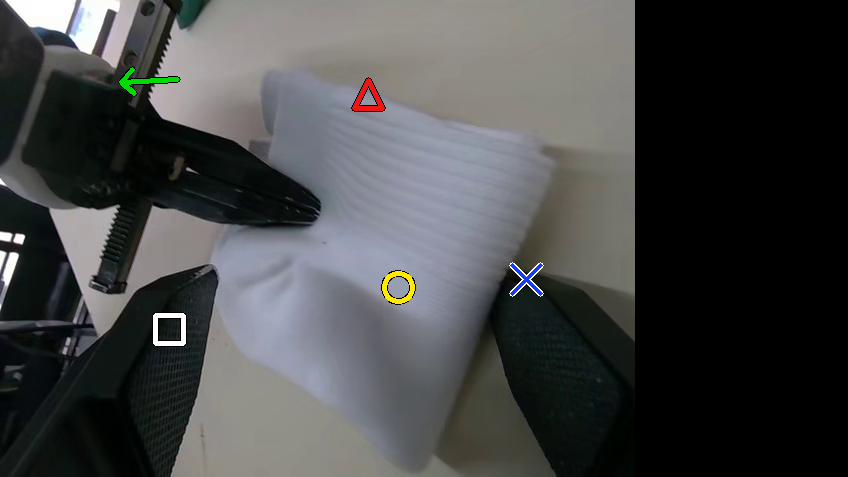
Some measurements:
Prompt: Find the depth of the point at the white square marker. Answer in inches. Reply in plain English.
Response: About 2.8in from the camera.

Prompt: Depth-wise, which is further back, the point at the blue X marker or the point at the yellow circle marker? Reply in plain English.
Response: The point at the yellow circle marker, it's more distant.

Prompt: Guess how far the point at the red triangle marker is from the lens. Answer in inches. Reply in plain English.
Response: Approximately 4.8in.

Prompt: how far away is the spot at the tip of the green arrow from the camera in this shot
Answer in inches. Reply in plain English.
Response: Close to 6.0in.

